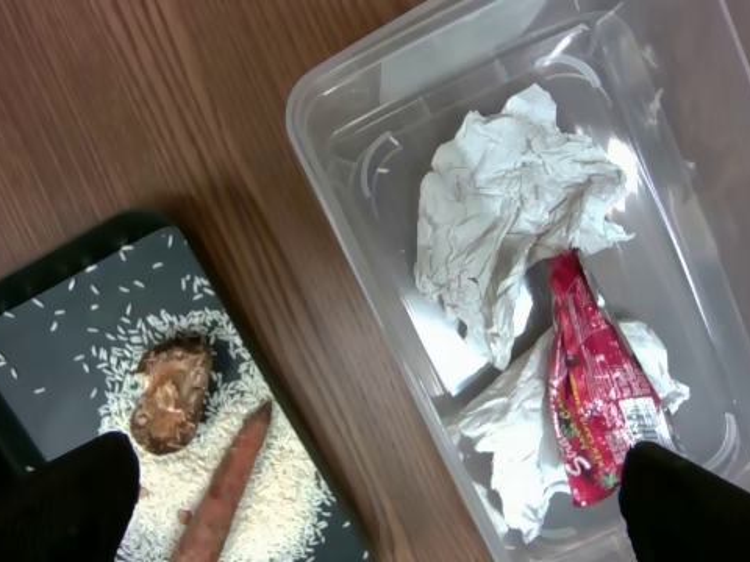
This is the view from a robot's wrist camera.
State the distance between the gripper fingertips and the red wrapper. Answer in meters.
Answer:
0.216
